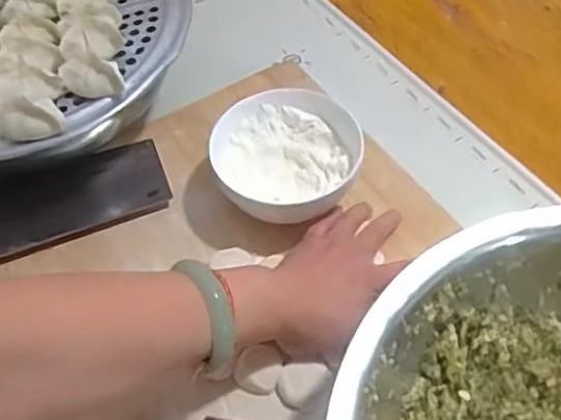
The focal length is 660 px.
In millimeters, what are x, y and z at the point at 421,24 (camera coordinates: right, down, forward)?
(165, -219, 752)

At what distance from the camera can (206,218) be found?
59.5 cm

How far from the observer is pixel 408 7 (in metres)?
0.770

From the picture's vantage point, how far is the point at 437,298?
0.418 m

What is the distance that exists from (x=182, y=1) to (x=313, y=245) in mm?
287

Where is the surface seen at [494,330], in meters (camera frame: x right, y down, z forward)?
(0.148, 0.082, 0.459)

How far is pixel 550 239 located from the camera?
1.421 ft

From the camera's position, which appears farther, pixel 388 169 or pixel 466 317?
pixel 388 169

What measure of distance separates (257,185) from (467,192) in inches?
8.05

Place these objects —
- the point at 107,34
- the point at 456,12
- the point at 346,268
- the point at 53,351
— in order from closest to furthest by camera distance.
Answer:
1. the point at 53,351
2. the point at 346,268
3. the point at 107,34
4. the point at 456,12

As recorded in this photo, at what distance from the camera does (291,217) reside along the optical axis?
20.83 inches

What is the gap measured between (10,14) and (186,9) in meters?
0.161

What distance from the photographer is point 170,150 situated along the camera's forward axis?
2.099 feet

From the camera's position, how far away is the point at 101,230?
582mm

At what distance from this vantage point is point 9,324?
323mm

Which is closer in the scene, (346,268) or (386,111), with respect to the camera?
(346,268)

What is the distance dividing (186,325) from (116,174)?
0.269 meters

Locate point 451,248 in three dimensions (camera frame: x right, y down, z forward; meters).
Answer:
(0.110, 0.024, 0.424)

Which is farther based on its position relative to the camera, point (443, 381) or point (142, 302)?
point (443, 381)

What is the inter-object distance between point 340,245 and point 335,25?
1.140ft

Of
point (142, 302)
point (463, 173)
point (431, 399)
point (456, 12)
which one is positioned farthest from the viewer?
point (456, 12)

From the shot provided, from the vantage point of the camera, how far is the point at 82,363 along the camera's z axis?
0.348 meters

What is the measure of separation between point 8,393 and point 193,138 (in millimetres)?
354
